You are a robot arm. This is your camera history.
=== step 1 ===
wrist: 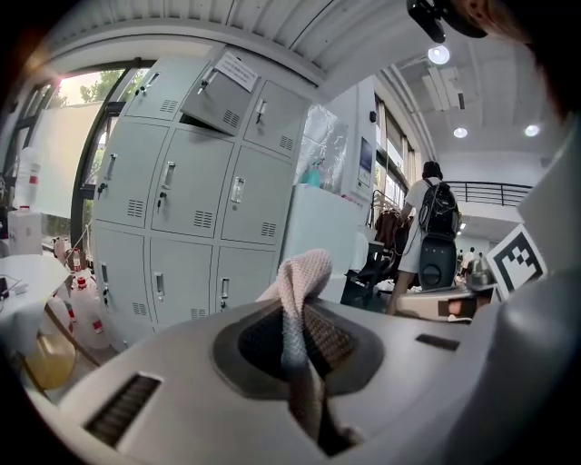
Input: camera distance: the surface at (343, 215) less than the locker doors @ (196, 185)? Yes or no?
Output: No
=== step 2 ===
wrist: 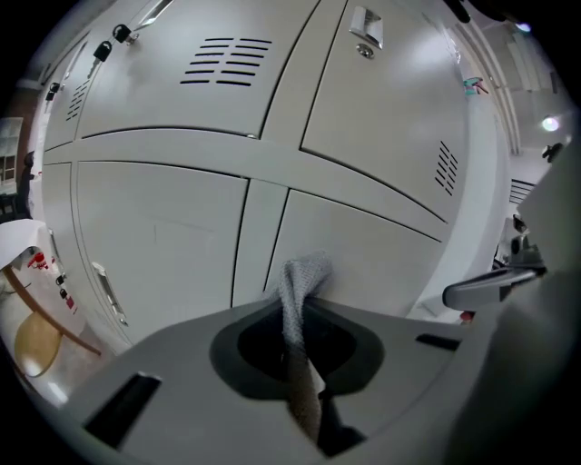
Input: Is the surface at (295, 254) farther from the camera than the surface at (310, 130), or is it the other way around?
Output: The surface at (295, 254)
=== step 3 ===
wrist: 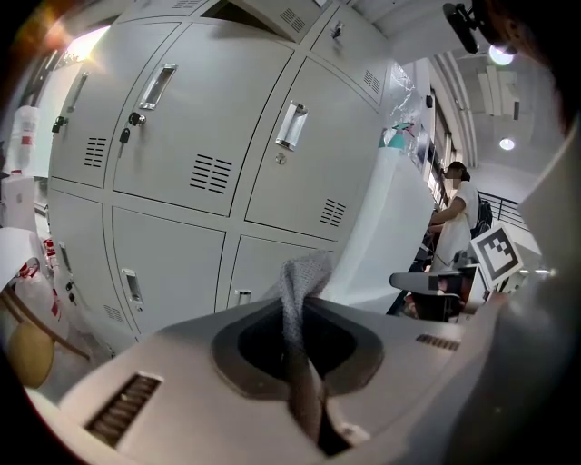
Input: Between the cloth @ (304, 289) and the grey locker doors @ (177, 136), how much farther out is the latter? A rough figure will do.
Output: About 66 millimeters
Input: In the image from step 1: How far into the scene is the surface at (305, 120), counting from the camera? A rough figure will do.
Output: About 638 millimeters
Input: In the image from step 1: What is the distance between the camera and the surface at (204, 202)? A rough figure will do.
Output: About 470 millimeters
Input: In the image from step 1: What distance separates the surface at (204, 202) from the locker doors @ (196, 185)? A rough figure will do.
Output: About 74 millimeters
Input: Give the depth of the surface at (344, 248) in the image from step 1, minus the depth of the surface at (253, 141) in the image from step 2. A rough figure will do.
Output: 785 millimeters
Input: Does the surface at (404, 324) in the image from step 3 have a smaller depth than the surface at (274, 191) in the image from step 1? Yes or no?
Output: Yes
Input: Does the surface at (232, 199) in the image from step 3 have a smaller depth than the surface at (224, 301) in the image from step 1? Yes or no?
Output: Yes
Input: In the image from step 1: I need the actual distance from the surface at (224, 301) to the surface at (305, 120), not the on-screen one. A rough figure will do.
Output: About 1023 millimeters
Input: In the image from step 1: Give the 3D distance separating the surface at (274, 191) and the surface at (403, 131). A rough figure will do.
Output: About 6334 millimeters
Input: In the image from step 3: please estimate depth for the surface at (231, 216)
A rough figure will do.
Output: About 246 millimeters
